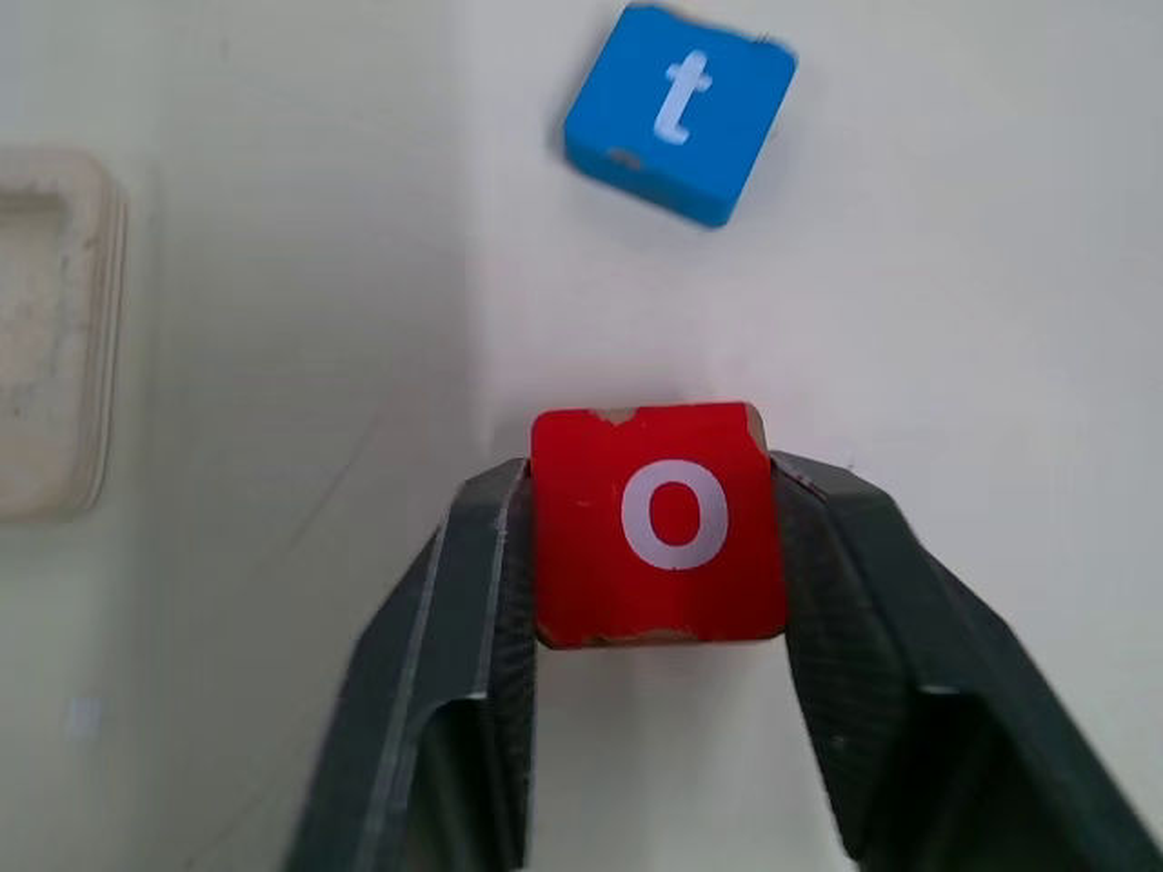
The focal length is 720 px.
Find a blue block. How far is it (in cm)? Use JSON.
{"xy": [680, 99], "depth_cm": 12.2}
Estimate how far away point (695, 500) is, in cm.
9.3
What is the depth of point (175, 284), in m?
0.12
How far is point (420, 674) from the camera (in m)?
0.06
